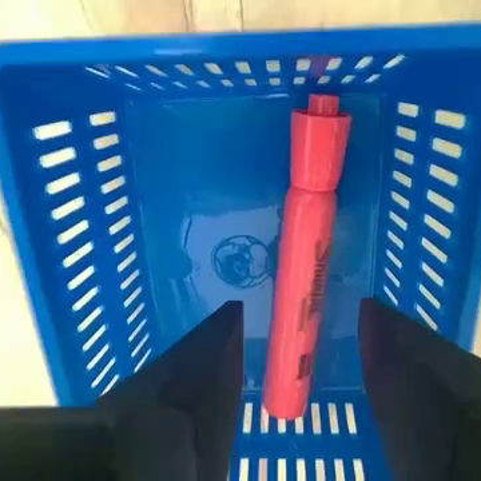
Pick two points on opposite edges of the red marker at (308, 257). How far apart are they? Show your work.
Actual size ≈ 1.7 cm
Endpoints: (278, 254), (329, 259)
Size in pixels = √((329 − 278)² + (259 − 254)²) = 51 px
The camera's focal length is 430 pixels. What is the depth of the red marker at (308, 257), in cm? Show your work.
Distance from the camera = focal length × actual size ÷ size in pixels = 430 × 1.7 ÷ 51 = 14.3 cm
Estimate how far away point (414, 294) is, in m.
0.135
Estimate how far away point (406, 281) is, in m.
0.140
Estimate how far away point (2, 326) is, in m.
0.186
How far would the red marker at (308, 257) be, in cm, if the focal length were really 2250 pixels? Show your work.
Distance from the camera = focal length × actual size ÷ size in pixels = 2250 × 1.7 ÷ 51 = 75.0 cm
